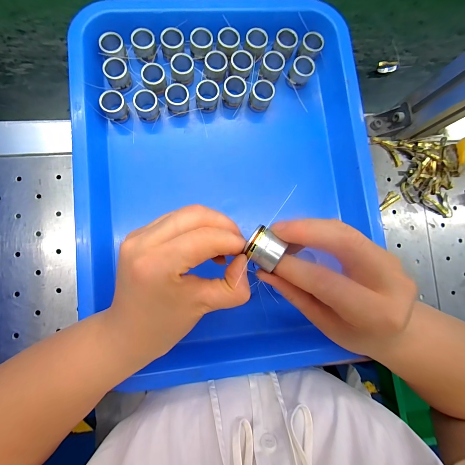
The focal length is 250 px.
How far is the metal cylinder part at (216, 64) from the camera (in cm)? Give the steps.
Endpoints: (216, 50), (216, 82)
Real span: about 3.6 cm
Span in the image = 82 - 50 = 32 px
Depth = focal length * real span / span in the image = 250 * 3.6 / 32 = 28.1 cm
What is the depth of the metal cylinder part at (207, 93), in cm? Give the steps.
Endpoints: (207, 79), (207, 111)
Real span: about 3.6 cm
Span in the image = 111 - 79 = 32 px
Depth = focal length * real span / span in the image = 250 * 3.6 / 32 = 28.1 cm
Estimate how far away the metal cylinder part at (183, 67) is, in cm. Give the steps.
Endpoints: (182, 52), (182, 84)
Real span: about 3.5 cm
Span in the image = 84 - 52 = 32 px
Depth = focal length * real span / span in the image = 250 * 3.5 / 32 = 27.3 cm
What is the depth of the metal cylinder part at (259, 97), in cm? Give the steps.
Endpoints: (261, 79), (261, 112)
Real span: about 3.7 cm
Span in the image = 112 - 79 = 33 px
Depth = focal length * real span / span in the image = 250 * 3.7 / 33 = 28.0 cm
